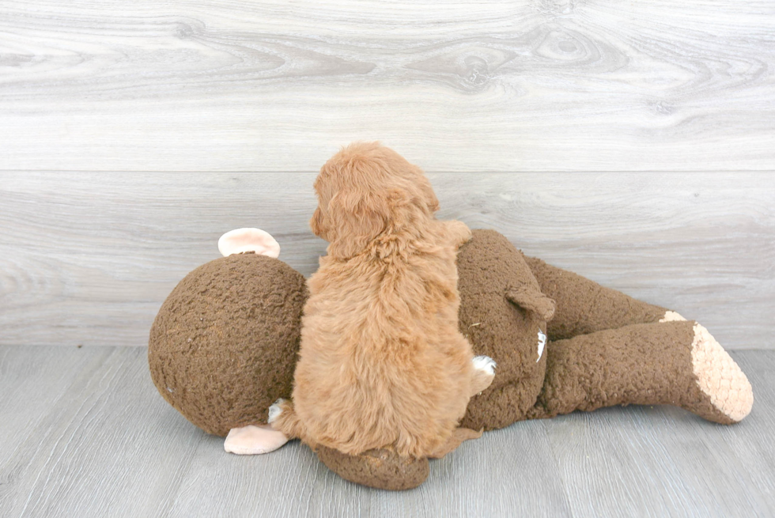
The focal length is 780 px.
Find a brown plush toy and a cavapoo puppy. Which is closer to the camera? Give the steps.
Brown plush toy: at (500, 324), depth ≈ 73.0 cm
Cavapoo puppy: at (381, 315), depth ≈ 65.4 cm
Comparison: 65.4 < 73.0
Answer: cavapoo puppy
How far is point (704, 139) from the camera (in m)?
0.842
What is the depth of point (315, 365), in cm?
68.0
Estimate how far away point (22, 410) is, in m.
0.820
